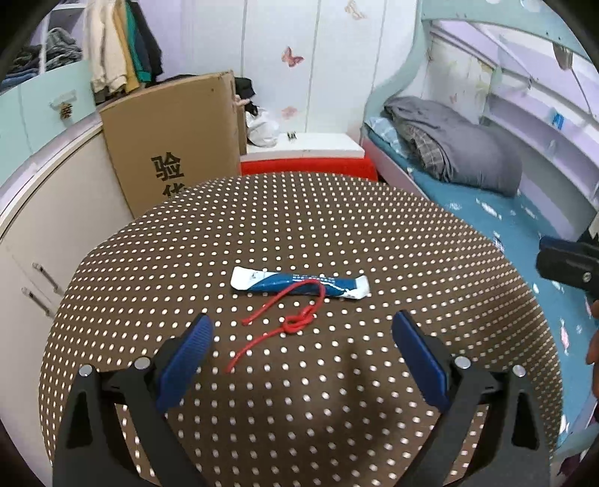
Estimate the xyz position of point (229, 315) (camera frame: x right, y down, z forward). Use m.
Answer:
(-0.054, 0.049, 0.162)

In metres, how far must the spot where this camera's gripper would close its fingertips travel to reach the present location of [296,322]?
0.034

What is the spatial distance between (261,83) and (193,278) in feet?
4.332

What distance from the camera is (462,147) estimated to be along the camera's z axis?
0.834 metres

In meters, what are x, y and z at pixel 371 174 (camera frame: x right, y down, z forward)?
(0.404, -0.432, 1.234)

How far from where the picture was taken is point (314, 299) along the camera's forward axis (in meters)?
0.175

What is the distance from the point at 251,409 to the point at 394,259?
0.177 m

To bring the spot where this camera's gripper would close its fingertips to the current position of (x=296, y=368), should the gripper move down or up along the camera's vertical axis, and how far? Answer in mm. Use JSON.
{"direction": "down", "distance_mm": 44}

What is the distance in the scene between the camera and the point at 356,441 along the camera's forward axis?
0.103 meters

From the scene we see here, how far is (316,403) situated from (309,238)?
0.481ft

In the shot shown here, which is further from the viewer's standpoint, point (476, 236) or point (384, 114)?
point (384, 114)

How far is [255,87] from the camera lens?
1.066 metres

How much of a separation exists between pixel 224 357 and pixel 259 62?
140.0 centimetres

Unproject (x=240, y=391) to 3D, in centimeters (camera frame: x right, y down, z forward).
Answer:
(-3.9, 9.1, 12.4)

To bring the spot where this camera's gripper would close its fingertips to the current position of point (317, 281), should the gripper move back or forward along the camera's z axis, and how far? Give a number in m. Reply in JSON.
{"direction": "forward", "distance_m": 0.040}

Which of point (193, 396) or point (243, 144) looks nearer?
point (193, 396)

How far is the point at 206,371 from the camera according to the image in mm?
131

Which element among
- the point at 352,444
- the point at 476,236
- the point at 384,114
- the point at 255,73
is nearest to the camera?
the point at 352,444

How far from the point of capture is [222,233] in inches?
8.70

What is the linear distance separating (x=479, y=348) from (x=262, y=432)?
185mm

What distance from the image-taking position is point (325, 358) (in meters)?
0.144

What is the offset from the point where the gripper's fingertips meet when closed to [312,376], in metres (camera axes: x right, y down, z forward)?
(0.007, 0.048, 0.004)

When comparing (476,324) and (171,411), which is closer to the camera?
(171,411)

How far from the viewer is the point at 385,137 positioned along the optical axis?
1.195 metres

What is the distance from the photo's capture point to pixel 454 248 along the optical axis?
0.735 feet

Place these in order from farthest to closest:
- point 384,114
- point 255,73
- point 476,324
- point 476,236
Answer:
point 384,114, point 255,73, point 476,236, point 476,324

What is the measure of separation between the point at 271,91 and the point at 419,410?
145.7cm
